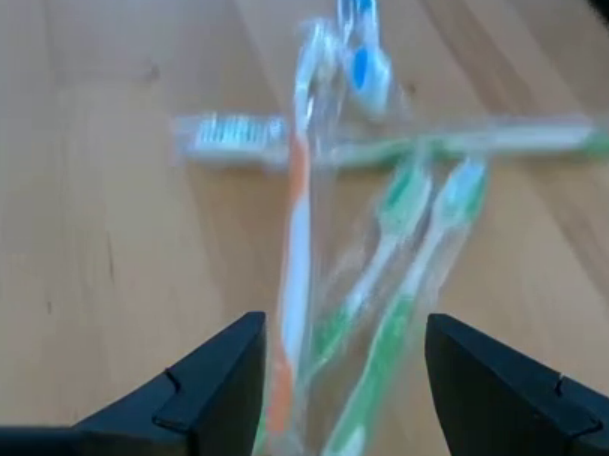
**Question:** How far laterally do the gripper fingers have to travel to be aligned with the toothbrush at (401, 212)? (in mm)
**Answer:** right 28

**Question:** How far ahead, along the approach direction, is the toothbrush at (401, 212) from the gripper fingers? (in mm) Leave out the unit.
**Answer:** 82

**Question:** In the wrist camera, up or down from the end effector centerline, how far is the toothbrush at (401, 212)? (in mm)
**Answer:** up 6

